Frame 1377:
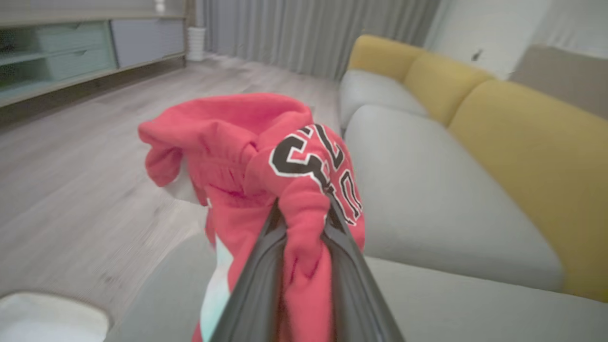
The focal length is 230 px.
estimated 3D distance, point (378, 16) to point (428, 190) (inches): 120.1
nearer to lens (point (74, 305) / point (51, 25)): point (74, 305)
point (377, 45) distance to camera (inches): 91.4
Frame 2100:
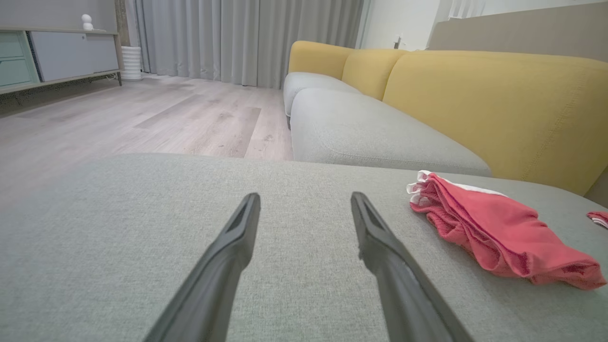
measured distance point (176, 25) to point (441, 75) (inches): 133.8
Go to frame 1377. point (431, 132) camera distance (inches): 47.1
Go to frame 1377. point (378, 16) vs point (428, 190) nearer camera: point (428, 190)
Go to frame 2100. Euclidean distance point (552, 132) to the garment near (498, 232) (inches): 25.1
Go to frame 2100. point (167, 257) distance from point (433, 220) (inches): 11.1
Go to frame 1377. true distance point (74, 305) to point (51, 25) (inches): 60.4
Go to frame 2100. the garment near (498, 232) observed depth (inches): 8.9
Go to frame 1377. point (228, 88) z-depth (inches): 86.3
